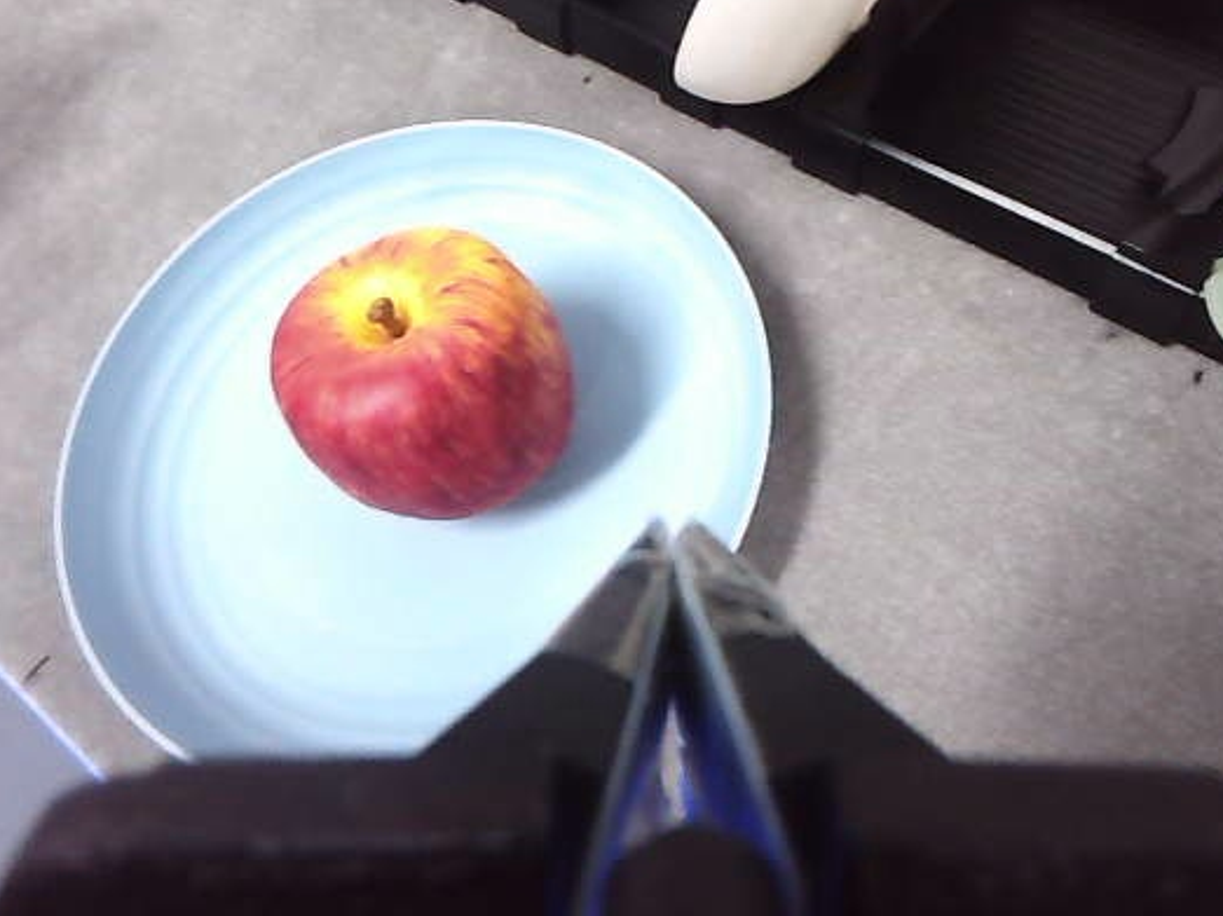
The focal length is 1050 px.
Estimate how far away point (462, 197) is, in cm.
34.3
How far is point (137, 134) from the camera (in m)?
0.389
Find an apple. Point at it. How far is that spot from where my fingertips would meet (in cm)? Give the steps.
Where the fingertips would meet: pixel (673, 554), depth ~ 13.4 cm
Apple: pixel (425, 371), depth ~ 24.3 cm
Ahead = object depth - fingertip depth = 24.3 - 13.4 = 10.9 cm
Right of the fingertips ~ -5.7 cm
Down from the fingertips ~ -2.1 cm
Distance = sqrt(ahead**2 + right**2 + down**2) = sqrt(10.9**2 + (-5.7)**2 + (-2.1)**2) = 12.5 cm
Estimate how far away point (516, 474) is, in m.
0.264
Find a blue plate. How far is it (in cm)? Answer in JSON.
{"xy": [212, 565], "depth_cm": 29.6}
